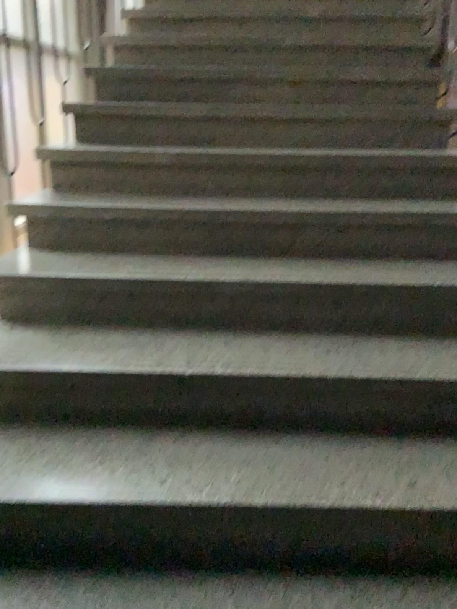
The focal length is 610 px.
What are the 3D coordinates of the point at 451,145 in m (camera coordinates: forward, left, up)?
(2.38, -0.87, 0.62)

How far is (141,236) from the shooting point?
6.80 feet

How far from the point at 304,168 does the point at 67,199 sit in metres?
0.91

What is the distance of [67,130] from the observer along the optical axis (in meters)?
2.62

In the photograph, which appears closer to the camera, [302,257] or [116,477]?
[116,477]

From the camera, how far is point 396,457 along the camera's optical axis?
146 centimetres

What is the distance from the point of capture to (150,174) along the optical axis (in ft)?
7.63

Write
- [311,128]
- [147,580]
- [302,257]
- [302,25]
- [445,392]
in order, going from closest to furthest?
1. [147,580]
2. [445,392]
3. [302,257]
4. [311,128]
5. [302,25]

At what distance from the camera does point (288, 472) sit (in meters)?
1.39

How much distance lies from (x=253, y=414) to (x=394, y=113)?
1665 millimetres

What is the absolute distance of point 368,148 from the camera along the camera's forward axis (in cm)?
246

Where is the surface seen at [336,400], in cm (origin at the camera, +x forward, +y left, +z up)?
(153, -27, -24)

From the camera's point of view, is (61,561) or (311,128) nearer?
(61,561)

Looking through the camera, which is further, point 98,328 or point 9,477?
point 98,328

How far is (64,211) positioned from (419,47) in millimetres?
1950

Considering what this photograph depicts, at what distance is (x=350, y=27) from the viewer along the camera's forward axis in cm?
325

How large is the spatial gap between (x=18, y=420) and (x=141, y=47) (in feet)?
7.66

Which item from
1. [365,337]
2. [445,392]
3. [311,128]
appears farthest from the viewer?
[311,128]

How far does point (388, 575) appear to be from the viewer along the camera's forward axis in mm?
1299

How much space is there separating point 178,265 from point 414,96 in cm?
147

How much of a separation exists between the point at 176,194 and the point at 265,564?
1.42 meters

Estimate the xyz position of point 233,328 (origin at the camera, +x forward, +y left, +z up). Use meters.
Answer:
(1.78, -0.01, -0.07)

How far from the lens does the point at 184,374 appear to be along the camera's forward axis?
1548mm
